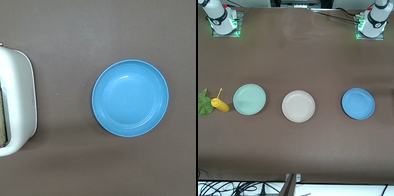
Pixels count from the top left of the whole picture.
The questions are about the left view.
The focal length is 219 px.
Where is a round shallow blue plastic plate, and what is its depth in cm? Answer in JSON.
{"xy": [129, 98], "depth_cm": 57.7}
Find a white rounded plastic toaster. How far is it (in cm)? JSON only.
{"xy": [14, 98], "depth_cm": 42.3}
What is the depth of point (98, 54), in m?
0.556
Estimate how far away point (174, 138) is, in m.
0.610
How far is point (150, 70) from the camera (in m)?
0.550
